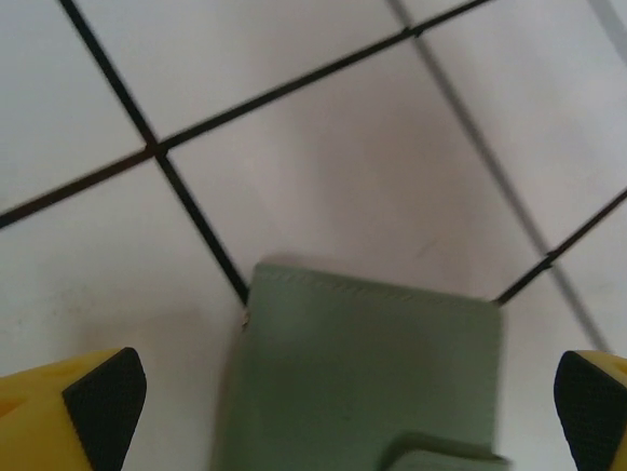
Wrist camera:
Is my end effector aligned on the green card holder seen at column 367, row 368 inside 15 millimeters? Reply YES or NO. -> NO
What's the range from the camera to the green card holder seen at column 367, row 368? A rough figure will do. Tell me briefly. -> 132 millimeters.
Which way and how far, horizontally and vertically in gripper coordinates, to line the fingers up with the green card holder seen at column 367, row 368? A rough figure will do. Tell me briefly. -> Go 6 millimeters right and 29 millimeters down.
